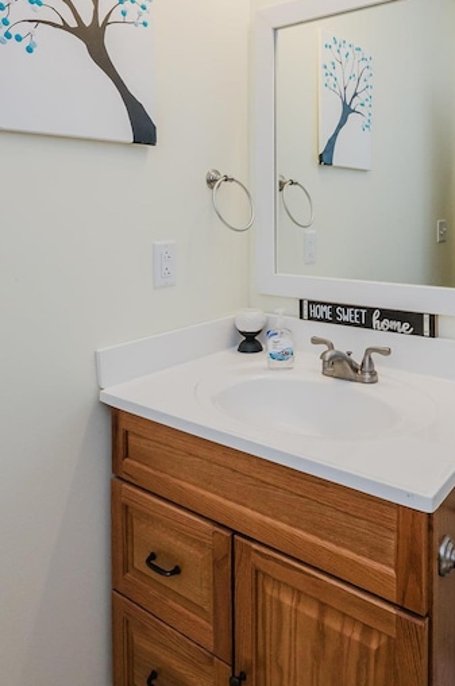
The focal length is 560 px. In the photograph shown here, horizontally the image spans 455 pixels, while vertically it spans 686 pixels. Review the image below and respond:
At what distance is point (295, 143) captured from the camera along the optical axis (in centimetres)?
160

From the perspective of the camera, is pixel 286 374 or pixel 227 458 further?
pixel 286 374

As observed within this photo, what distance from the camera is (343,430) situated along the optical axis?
136 cm

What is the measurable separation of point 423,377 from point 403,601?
1.97 ft

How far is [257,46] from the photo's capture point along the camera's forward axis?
5.21 feet

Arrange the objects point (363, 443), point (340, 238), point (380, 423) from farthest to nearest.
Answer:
1. point (340, 238)
2. point (380, 423)
3. point (363, 443)

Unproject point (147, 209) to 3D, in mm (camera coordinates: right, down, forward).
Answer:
(-205, -357, 1439)

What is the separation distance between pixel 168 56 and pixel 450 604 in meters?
1.38

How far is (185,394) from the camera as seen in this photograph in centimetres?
135

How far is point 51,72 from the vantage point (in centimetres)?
116

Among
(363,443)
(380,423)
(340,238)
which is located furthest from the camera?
(340,238)

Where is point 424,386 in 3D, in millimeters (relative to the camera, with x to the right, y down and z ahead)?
(480, 97, 1335)

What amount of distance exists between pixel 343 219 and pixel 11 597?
120 centimetres

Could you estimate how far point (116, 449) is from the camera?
1.43 metres

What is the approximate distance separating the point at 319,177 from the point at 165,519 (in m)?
0.99

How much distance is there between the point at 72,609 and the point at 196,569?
36cm

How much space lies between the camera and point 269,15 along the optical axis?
1.53 m

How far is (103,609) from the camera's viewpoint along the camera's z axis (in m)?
1.52

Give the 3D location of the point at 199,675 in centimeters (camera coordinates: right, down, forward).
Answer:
(-5, 69, 132)

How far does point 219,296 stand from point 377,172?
1.95ft

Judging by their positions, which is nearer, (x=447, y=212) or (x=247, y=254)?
(x=447, y=212)

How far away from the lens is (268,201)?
5.51 ft

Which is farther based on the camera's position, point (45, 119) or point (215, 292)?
point (215, 292)
